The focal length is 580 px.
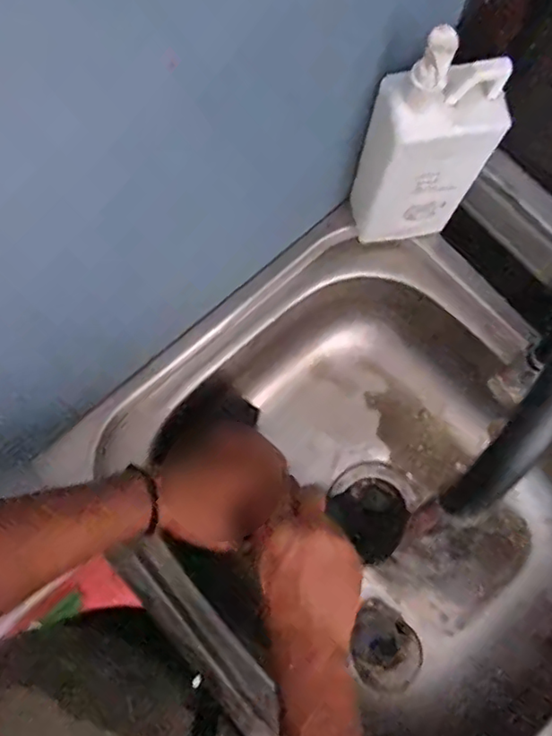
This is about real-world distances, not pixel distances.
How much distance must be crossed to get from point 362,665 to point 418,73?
576 mm

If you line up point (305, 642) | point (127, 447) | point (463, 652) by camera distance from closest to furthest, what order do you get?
point (305, 642)
point (127, 447)
point (463, 652)

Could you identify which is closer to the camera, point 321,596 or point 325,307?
point 321,596

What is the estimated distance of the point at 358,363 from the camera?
2.344 feet

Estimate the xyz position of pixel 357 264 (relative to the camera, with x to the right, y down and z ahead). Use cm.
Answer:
(8.8, -11.2, 62.8)

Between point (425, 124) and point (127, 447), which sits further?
point (127, 447)

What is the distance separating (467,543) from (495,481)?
455mm

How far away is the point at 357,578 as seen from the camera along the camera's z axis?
16.29 inches

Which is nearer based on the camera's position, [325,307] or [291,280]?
[291,280]

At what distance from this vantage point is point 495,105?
1.445ft

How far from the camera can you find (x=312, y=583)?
408mm

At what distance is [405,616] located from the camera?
659 mm

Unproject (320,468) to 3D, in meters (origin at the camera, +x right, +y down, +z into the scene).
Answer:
(0.054, 0.123, 0.705)

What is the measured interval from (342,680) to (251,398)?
361mm

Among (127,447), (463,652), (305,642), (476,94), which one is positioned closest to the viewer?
(305,642)

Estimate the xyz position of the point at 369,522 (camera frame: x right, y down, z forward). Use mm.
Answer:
(111, 182, 684)

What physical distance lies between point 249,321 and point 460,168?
0.815ft

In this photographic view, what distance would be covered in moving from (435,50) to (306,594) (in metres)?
0.376

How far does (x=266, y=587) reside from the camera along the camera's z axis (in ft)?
1.364

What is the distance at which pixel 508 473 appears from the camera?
261 millimetres

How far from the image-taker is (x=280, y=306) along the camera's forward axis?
61.3cm

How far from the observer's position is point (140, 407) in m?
0.588

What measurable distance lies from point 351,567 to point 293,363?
12.85 inches
